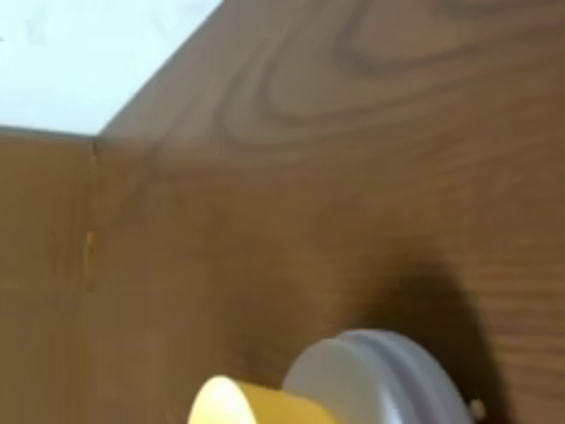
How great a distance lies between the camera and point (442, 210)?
0.366 m

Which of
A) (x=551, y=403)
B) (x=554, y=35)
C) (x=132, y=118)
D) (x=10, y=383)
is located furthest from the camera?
(x=10, y=383)

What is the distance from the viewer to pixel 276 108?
540 mm

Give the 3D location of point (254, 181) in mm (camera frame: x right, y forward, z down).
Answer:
(-22, 565, -20)

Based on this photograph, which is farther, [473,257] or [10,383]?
[10,383]

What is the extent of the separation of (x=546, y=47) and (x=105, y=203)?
2.583 ft

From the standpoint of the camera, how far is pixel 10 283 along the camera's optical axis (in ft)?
3.443

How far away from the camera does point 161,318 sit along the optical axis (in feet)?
2.455

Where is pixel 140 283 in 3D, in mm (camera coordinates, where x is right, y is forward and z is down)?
(-154, 837, 77)

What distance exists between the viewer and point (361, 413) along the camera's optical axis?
13.01 inches

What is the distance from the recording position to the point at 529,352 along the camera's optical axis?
30.6 centimetres

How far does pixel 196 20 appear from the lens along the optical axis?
70.2cm

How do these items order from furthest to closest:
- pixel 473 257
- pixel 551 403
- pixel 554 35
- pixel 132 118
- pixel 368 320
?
1. pixel 132 118
2. pixel 368 320
3. pixel 473 257
4. pixel 554 35
5. pixel 551 403

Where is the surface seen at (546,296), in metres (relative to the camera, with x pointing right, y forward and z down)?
(0.094, 0.302, 0.031)

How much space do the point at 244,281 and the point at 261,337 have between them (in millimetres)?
52

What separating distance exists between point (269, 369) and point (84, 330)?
2.073 ft

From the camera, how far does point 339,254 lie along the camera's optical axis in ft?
1.457

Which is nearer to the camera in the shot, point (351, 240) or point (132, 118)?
point (351, 240)

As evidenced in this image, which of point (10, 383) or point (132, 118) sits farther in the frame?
point (10, 383)

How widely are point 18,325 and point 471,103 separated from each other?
0.844 meters

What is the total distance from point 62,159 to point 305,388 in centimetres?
80.7

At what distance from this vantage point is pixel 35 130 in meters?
1.090

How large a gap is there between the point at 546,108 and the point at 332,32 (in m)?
0.191
